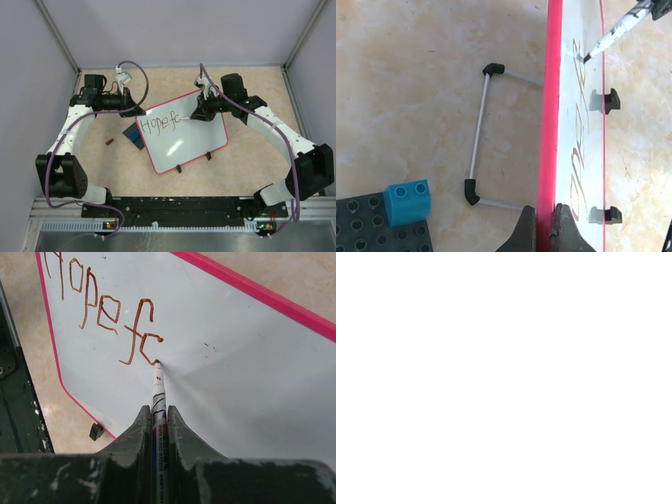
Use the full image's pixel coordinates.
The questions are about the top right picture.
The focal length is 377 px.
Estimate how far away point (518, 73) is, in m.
0.43
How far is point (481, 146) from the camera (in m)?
0.39
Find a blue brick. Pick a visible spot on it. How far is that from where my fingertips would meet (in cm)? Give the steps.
Where the fingertips would meet: pixel (547, 214), depth: about 14.9 cm
Blue brick: pixel (407, 201), depth: about 29.9 cm
Ahead = object depth - fingertip depth = 29.9 - 14.9 = 15.0 cm
Right of the fingertips: about -11.1 cm
Down from the fingertips: about 0.9 cm
Straight-line distance = sqrt(ahead^2 + right^2 + down^2) = sqrt(15.0^2 + (-11.1)^2 + 0.9^2) = 18.7 cm
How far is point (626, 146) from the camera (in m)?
0.49
